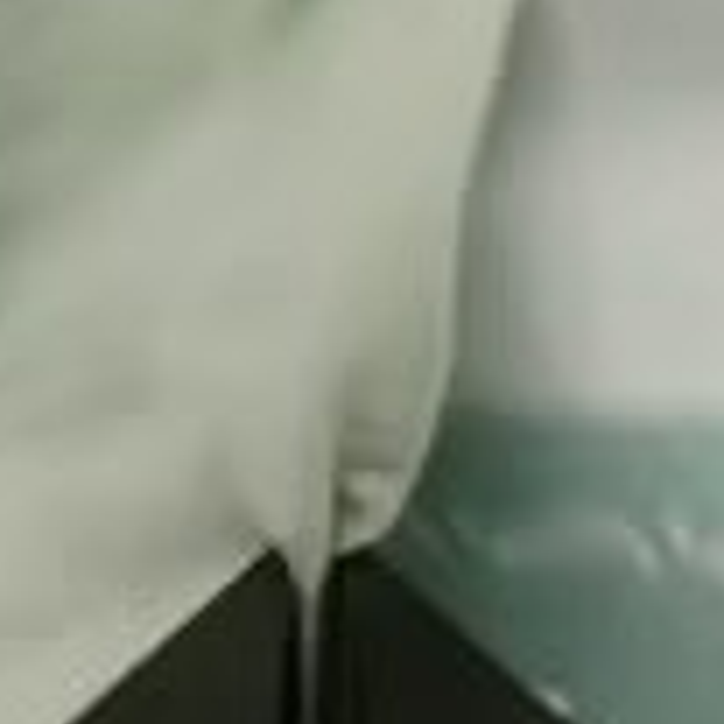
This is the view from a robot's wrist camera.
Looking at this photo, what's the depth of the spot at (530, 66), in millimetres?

234 millimetres.

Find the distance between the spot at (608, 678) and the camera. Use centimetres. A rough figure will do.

25 centimetres.

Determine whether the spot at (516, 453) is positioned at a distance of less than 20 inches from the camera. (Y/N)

Y.

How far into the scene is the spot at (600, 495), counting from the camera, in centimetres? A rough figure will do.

25 centimetres.

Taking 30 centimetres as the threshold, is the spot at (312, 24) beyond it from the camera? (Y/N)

N.

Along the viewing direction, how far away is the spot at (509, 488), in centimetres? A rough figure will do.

25 centimetres.

